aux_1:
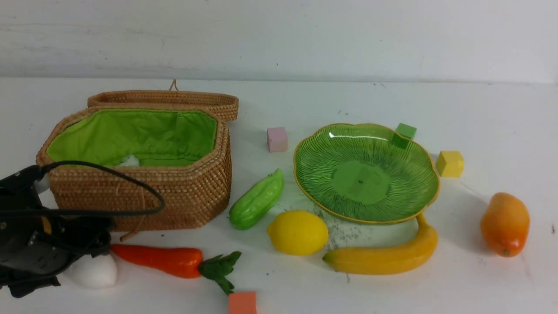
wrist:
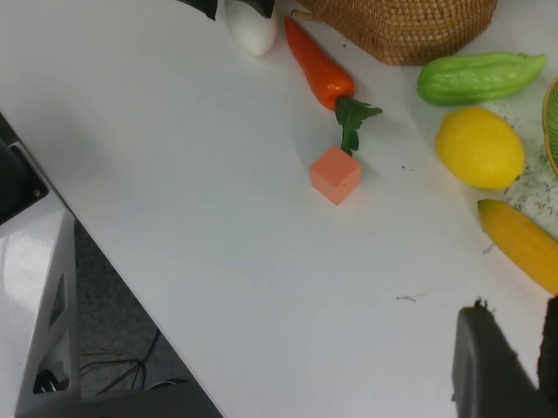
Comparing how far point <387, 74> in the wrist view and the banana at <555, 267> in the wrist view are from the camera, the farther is point <387, 74> in the wrist view.
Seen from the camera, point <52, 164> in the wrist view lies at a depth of 58.3 centimetres.
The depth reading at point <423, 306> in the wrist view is 45.8 centimetres.
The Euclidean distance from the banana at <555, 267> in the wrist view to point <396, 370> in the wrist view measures 15.8 centimetres.
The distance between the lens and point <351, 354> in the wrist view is 44.6 centimetres.
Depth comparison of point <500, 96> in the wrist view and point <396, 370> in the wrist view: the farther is point <500, 96> in the wrist view.
